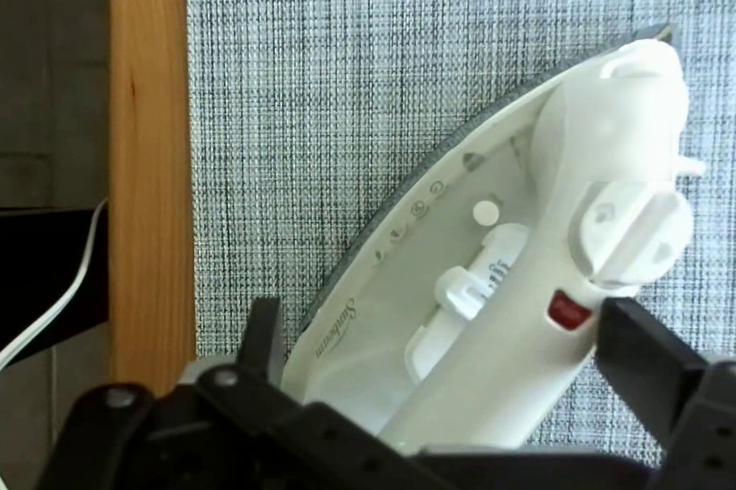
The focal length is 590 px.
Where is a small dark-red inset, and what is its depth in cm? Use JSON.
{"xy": [568, 311], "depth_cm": 16.4}
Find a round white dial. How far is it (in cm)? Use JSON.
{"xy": [634, 233], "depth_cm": 16.0}
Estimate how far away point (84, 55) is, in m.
0.858
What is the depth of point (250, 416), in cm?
10.2
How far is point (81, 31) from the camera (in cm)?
85.4
